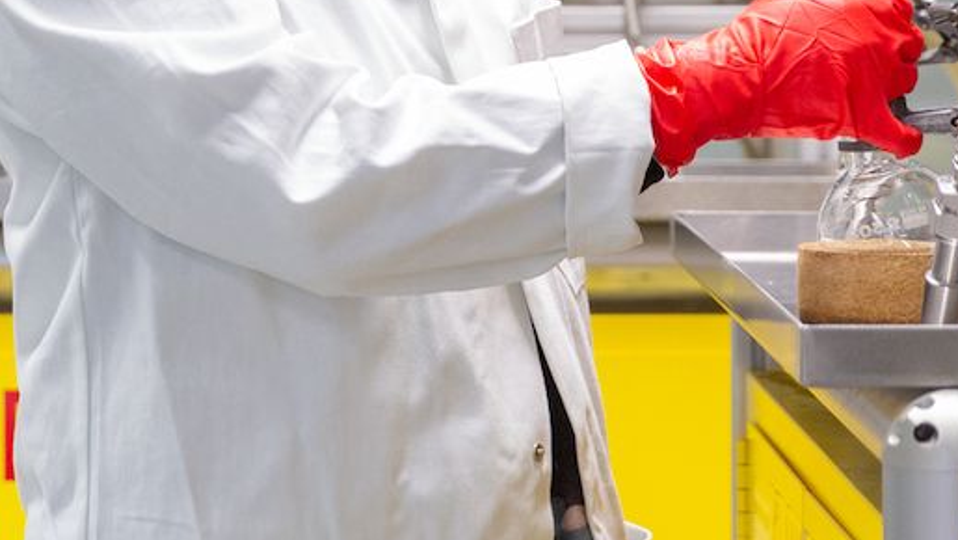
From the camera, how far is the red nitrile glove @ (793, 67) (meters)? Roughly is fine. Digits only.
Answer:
2.0
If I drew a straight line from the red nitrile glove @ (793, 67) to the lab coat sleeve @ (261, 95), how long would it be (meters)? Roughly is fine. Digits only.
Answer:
0.3
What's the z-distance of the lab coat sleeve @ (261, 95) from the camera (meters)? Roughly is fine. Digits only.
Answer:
2.0
